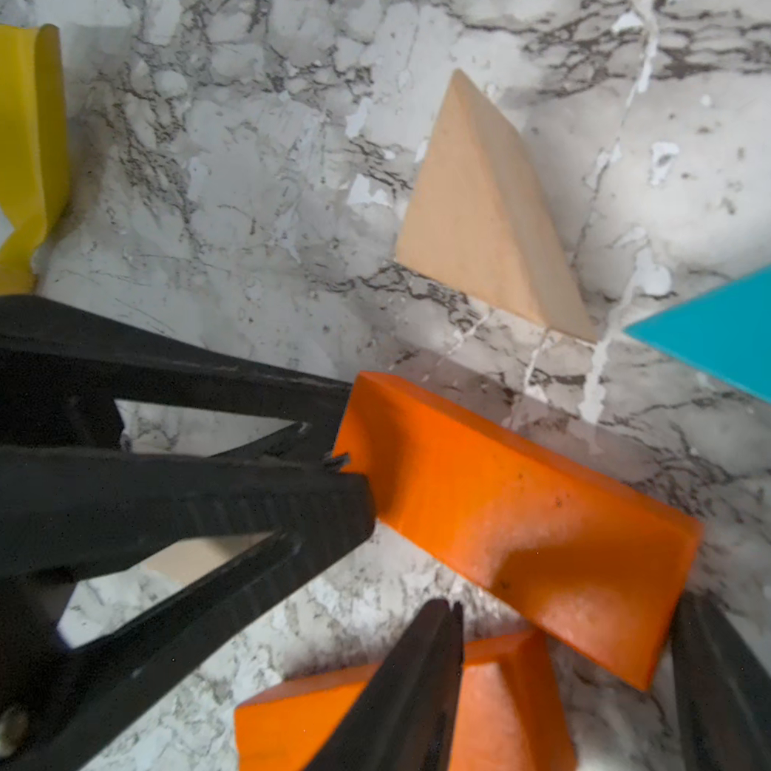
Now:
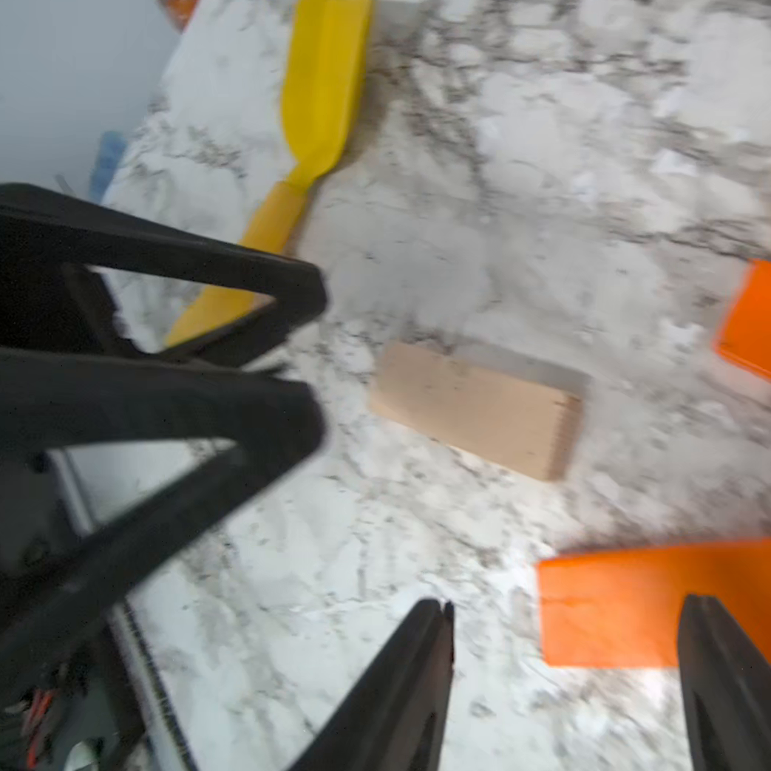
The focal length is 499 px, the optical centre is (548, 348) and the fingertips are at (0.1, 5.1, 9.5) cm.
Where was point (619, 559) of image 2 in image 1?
[304, 699]
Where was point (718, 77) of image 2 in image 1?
[402, 82]
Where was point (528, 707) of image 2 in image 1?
out of view
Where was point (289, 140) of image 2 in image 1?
[3, 207]
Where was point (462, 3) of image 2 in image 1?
[166, 21]
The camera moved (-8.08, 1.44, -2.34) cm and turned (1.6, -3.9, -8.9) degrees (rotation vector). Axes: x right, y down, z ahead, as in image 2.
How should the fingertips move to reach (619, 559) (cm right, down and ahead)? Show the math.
Same point in image 1: (304, 699)
Lens distortion: small
With the camera's turn undone = (304, 699) rotated by (-1.6, 3.9, 8.9) degrees = (290, 669)
Shift in x = 290 - 619 = -329 px
Pixels from centre = 290 - 548 = -258 px
Depth = (focal length · move right - pixels from centre · move ahead) / shift = (499 · (-8.08) - (-258) · (-2.34)) / (-329) = (-4031.92 - 603.72) / (-329) = -4635.64 / (-329) = 14.1 cm
Right of the camera ≈ 2.0 cm
Down from the camera ≈ 5.5 cm
Offset = (right, down, depth) - fingertips = (2.0, 5.5, 14.1) - (0.1, 5.1, 9.5) = (1.9, 0.4, 4.6) cm
Is that point where the fingertips would close? no
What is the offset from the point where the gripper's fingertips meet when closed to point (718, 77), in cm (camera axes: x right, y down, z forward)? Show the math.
Same point in image 1: (402, 82)
Lens distortion: small
With the camera's turn undone = (402, 82) rotated by (-1.6, 3.9, 8.9) degrees = (480, 87)
Shift in x = 480 - 718 = -238 px
Pixels from centre = 480 - 548 = -68 px
Depth = (focal length · move right - pixels from centre · move ahead) / shift = (499 · (-8.08) - (-68) · (-2.34)) / (-238) = (-4031.92 - 159.12) / (-238) = -4191.04 / (-238) = 17.6 cm
Right of the camera ≈ 6.0 cm
Down from the camera ≈ -8.9 cm
Offset = (right, down, depth) - fingertips = (6.0, -8.9, 17.6) - (0.1, 5.1, 9.5) = (5.9, -14.0, 8.1) cm
Is that point where the fingertips would close? no
